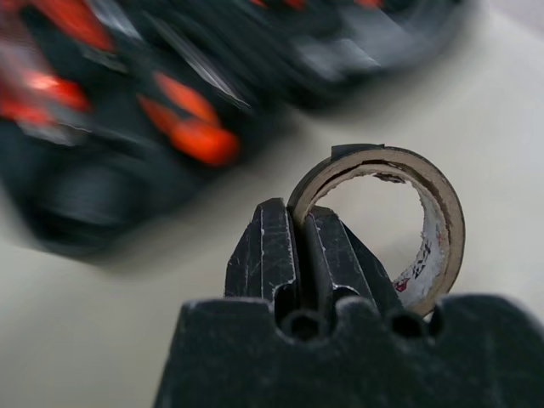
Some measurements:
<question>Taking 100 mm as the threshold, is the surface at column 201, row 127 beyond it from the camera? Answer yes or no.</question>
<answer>yes</answer>
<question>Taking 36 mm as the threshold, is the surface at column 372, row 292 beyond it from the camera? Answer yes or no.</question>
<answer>yes</answer>
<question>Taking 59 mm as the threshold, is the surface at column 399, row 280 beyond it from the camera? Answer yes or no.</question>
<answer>yes</answer>
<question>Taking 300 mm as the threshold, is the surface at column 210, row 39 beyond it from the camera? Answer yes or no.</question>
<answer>no</answer>
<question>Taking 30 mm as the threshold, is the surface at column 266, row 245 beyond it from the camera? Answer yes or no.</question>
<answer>yes</answer>
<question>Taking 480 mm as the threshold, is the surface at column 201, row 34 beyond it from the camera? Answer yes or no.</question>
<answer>no</answer>
